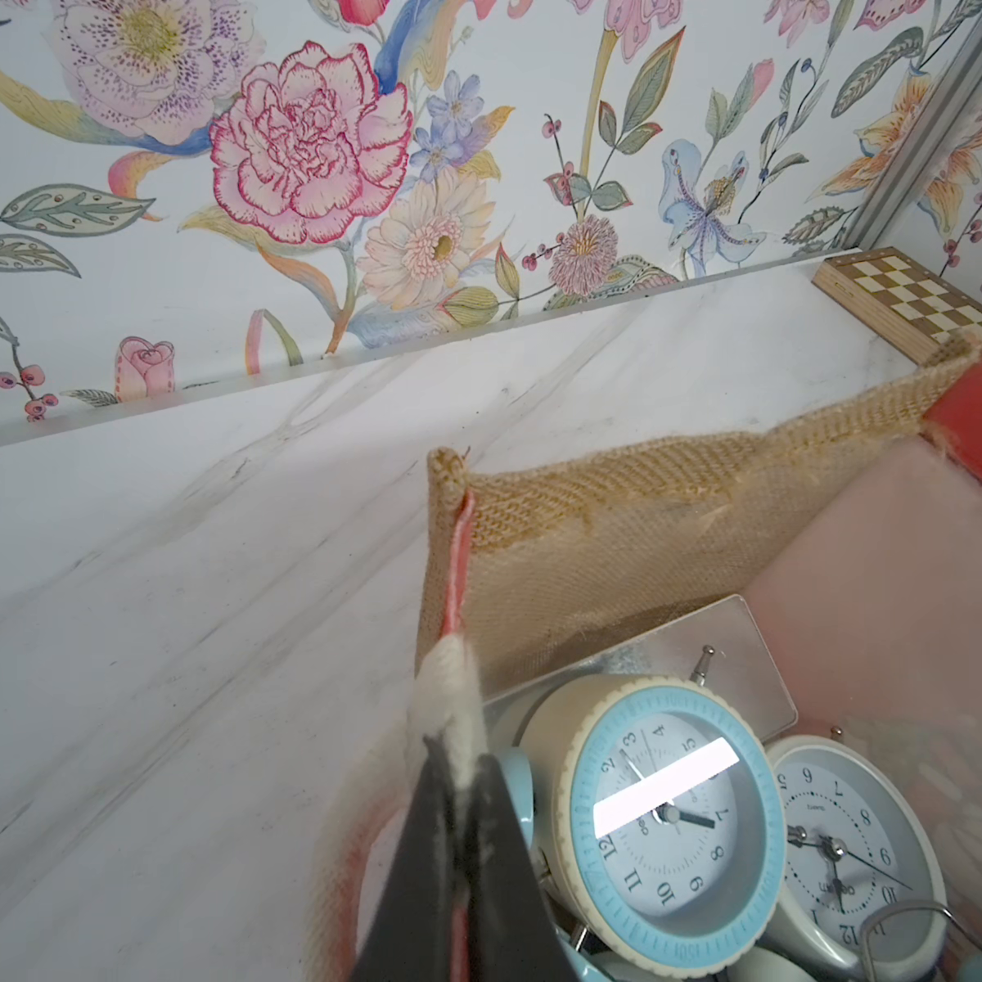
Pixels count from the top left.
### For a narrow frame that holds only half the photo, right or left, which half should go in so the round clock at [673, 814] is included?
Right.

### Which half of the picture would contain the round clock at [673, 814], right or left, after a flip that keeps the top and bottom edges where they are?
Left.

